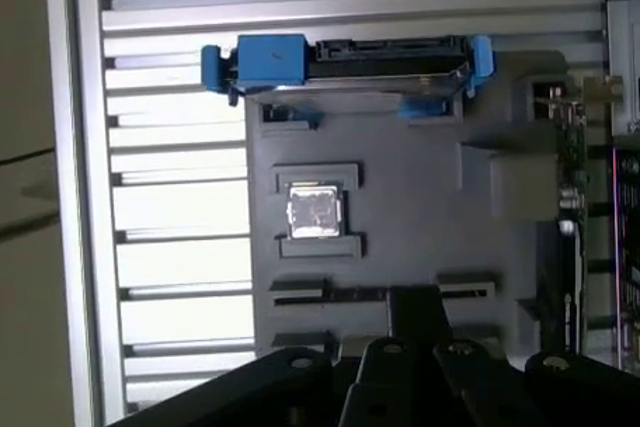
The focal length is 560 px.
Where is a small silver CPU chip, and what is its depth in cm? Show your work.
Position in the image: (313, 204)
Edge pixels: (287, 212), (340, 212)
Size in the image = 340 − 287 = 53 px
True size ≈ 3.4 cm
Distance = focal length × true size ÷ size in the image = 560 × 3.4 ÷ 53 = 35.9 cm
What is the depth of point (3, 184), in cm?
114.5
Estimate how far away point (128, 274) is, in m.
0.38
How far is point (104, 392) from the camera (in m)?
0.38
